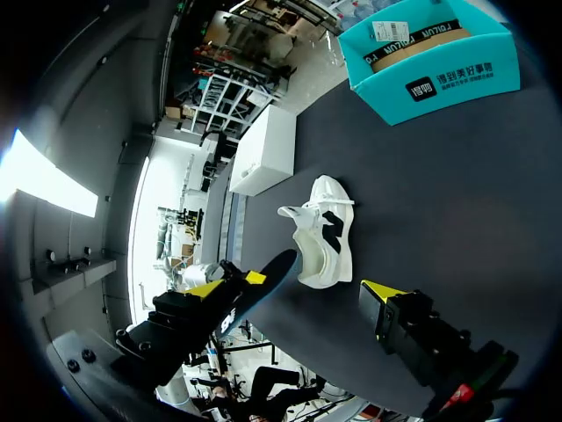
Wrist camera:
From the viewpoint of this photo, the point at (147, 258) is 338.2cm away.
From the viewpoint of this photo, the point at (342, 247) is 41.9cm away.
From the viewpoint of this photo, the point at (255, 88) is 278.4cm away.
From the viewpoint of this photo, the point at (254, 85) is 274.7cm away.
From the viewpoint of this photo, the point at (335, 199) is 42.8cm away.
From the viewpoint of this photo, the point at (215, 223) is 177.7cm away.
